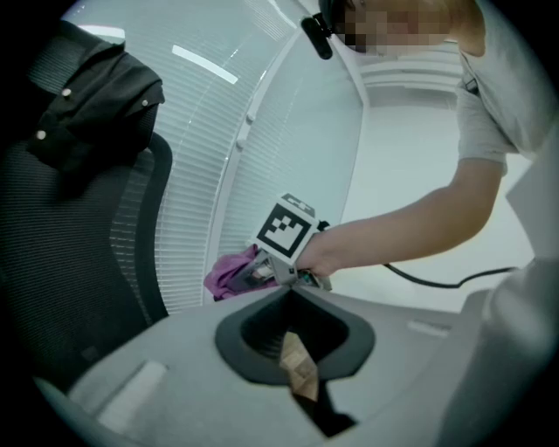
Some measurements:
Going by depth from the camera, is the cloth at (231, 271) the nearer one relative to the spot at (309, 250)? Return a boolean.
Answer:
False
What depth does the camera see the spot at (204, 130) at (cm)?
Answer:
33.0 cm.
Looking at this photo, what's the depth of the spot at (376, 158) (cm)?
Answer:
115.5 cm.
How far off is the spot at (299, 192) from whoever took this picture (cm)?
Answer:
72.0 cm.
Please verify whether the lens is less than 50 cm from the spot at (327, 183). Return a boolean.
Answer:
False
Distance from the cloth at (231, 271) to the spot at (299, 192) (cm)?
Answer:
59.8 cm.
